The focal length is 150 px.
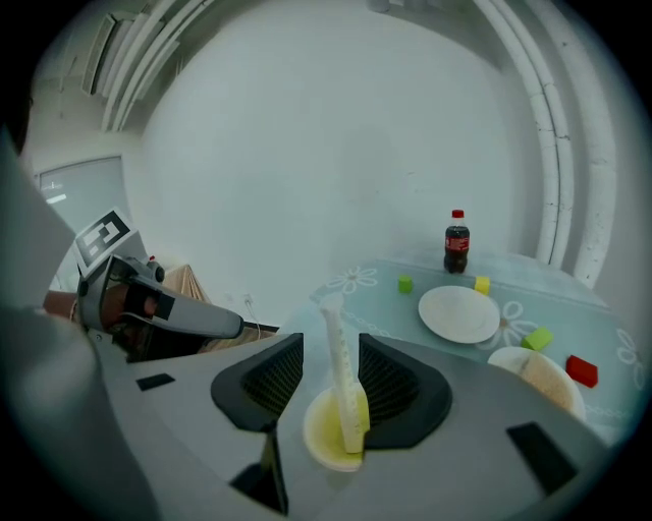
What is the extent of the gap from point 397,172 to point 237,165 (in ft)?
2.76

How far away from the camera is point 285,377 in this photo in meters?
0.08

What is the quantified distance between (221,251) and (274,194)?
2.188 ft

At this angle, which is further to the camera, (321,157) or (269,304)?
(269,304)

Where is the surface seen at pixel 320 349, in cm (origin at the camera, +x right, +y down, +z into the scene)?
(-1.2, 15.3, 24.5)

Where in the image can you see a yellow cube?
(483,287)

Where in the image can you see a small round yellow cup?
(323, 443)

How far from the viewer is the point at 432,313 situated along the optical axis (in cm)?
24.4

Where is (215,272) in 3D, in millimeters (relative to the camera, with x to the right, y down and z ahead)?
(-976, 99, 1177)

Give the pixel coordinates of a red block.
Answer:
[581, 371]

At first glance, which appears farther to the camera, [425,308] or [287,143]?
[287,143]

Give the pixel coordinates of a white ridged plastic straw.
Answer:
(340, 356)

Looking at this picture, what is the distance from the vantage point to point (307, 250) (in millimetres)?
832

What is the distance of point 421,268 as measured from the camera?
16.03 inches

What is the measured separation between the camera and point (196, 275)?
132.4cm

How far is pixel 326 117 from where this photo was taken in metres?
0.53

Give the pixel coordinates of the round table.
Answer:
[529, 281]

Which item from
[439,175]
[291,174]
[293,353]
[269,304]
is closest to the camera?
[293,353]

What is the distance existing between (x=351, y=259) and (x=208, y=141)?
3.867ft

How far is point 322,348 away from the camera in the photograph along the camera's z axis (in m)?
0.25

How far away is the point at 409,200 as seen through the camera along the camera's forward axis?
591 mm

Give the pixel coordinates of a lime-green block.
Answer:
(539, 339)

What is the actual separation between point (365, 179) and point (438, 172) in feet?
1.03
